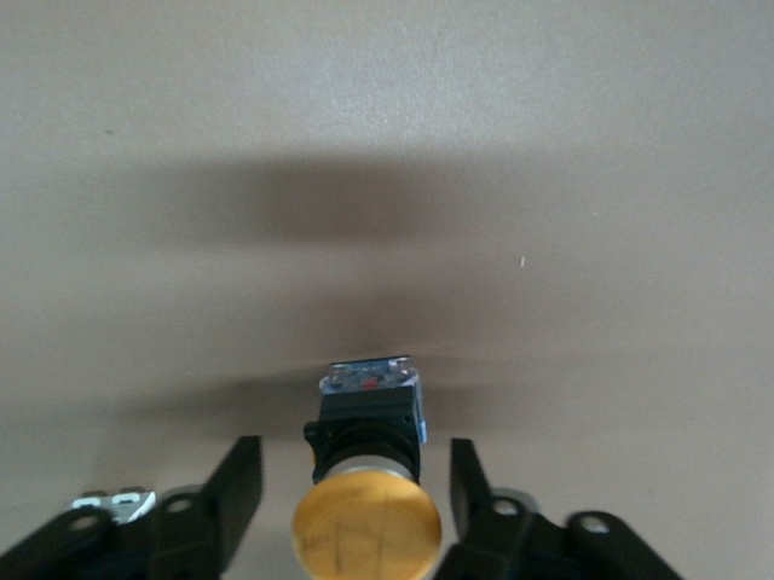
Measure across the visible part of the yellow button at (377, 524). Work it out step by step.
True size ≈ 3.8 cm
Edges: (292, 524), (440, 524)
Apparent size = 440 - 292 = 148 px
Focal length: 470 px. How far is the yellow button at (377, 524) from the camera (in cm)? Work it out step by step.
Distance = focal length × true size / apparent size = 470 × 3.8 / 148 = 12.1 cm
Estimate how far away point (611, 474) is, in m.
0.204
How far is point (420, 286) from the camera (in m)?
0.177
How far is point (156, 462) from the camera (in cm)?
19.6
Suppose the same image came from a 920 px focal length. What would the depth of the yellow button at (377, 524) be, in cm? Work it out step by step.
Distance = focal length × true size / apparent size = 920 × 3.8 / 148 = 23.6 cm
